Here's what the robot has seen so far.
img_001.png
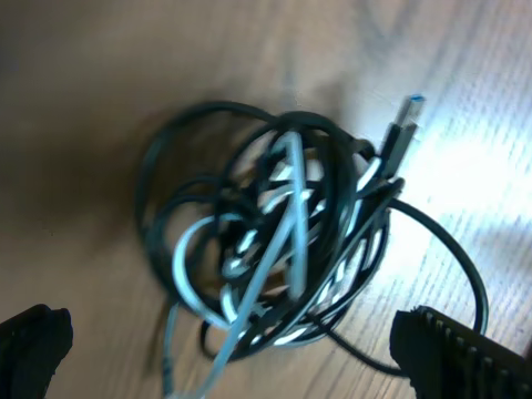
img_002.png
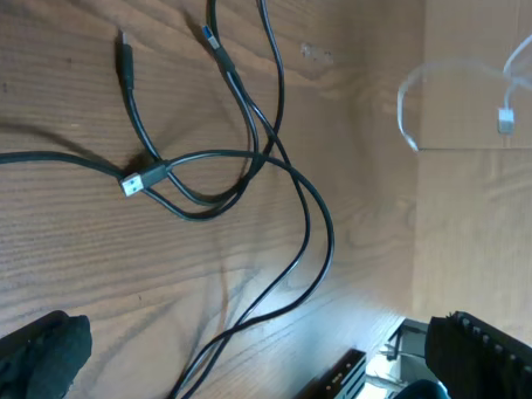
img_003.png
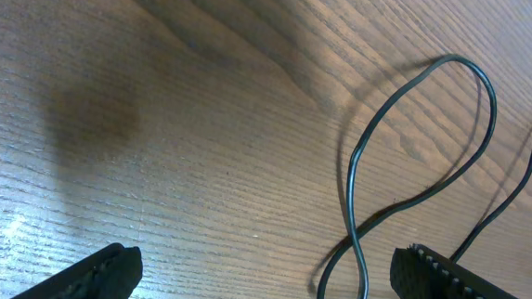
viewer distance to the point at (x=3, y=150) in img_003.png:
12 centimetres.
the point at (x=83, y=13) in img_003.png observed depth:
13 centimetres.
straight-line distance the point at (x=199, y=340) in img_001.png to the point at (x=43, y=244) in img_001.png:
11 centimetres.
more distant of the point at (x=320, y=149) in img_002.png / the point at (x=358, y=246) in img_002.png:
The point at (x=358, y=246) in img_002.png.
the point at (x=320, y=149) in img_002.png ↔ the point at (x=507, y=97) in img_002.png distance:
53 centimetres.
